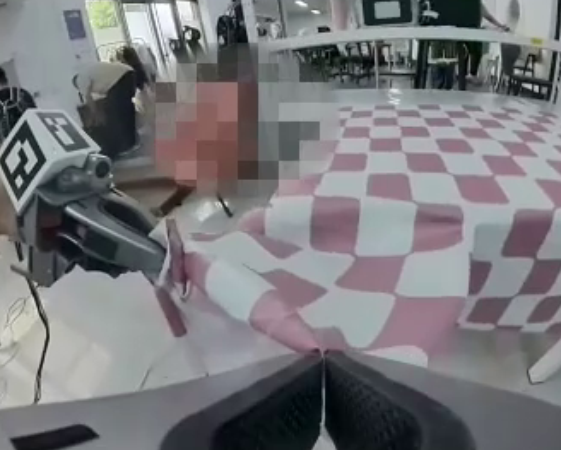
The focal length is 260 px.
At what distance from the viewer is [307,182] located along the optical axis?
1.378 feet

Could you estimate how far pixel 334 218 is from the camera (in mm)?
349

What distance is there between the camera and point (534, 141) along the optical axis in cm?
39.4

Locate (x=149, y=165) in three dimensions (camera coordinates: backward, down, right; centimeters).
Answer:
(-256.0, -60.2, -135.2)

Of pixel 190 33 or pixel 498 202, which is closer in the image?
pixel 498 202

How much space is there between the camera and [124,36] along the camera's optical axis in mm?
3782

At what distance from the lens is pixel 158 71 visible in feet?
13.461

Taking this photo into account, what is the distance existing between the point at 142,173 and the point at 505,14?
5733mm

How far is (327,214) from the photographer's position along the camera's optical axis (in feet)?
1.151

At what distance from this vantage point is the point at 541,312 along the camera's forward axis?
326mm

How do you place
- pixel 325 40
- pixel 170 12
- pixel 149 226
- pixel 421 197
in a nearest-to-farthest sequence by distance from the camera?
pixel 149 226
pixel 421 197
pixel 325 40
pixel 170 12

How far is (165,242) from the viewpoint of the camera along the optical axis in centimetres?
24.3

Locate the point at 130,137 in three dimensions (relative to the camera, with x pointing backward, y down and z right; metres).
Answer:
(-3.092, -1.090, -1.937)

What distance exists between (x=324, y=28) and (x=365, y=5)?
458.7 centimetres

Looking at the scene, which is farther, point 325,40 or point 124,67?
point 124,67

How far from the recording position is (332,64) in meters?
4.563

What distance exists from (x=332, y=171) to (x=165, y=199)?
199.9cm

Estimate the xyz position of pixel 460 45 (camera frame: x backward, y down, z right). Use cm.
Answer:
(-148.2, -145.2, 136.9)

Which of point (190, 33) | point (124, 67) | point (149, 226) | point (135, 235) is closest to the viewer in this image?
point (135, 235)

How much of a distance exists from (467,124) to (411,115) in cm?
16.2

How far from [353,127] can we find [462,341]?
0.873 m

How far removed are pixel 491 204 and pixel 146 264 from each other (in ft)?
1.329

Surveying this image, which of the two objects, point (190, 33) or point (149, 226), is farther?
point (190, 33)
